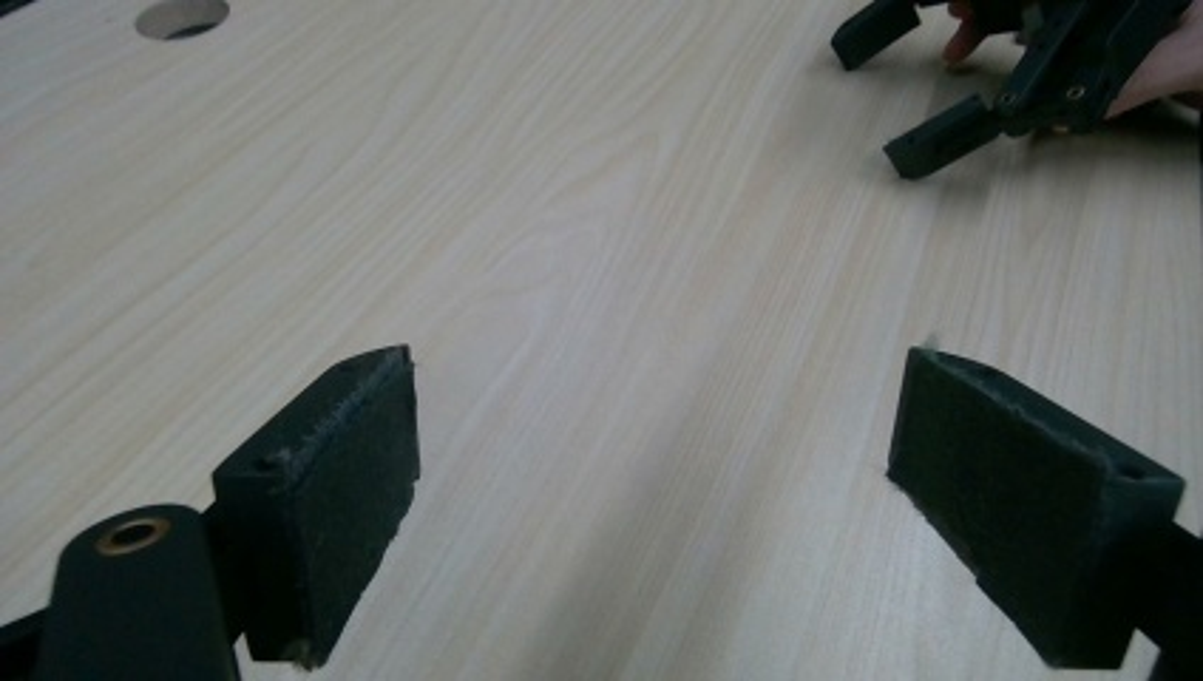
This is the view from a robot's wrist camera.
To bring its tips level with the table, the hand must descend 93mm.
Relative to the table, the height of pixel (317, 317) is 0mm.
